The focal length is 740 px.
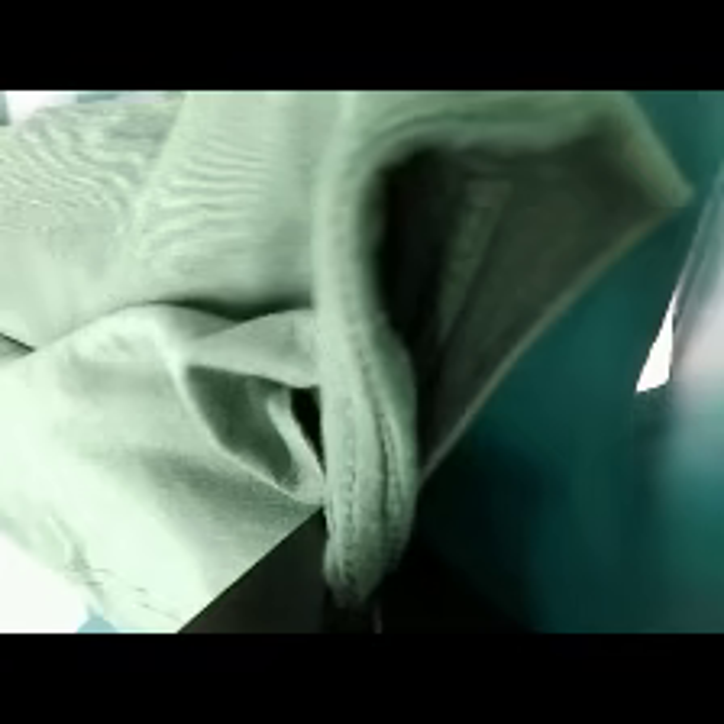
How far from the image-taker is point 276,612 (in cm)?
13.2
